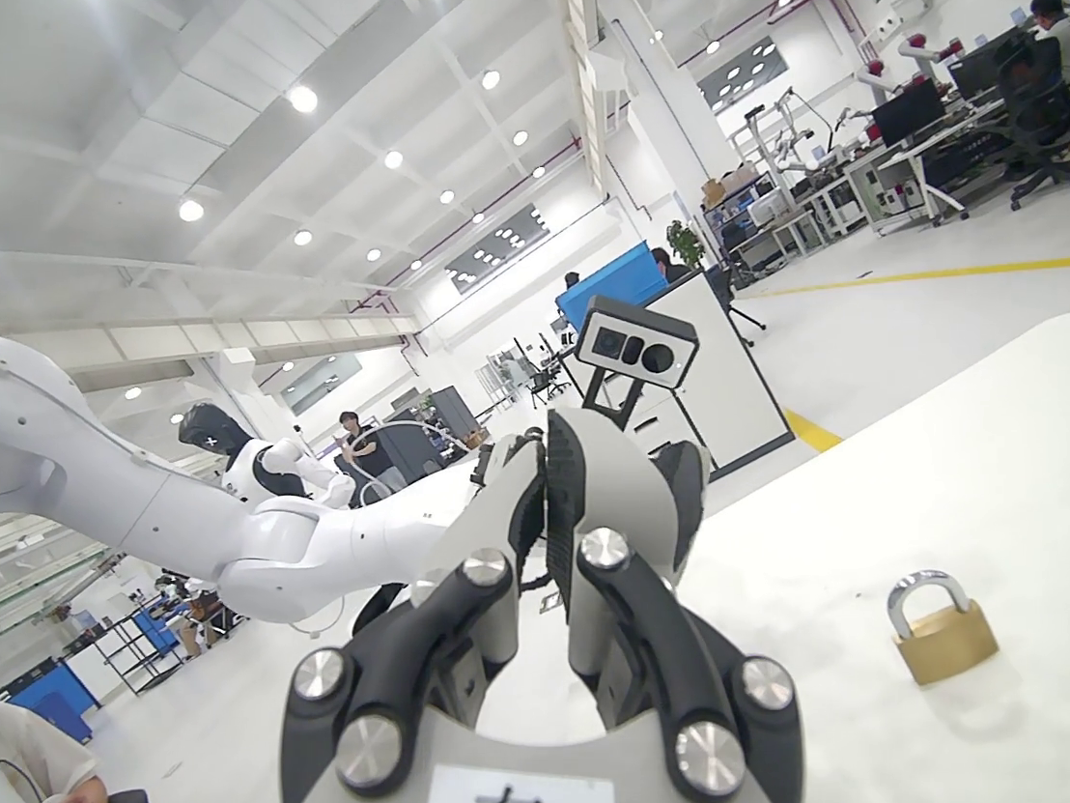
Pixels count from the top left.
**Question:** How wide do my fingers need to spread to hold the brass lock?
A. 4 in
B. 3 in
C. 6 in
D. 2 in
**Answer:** D. 2 in

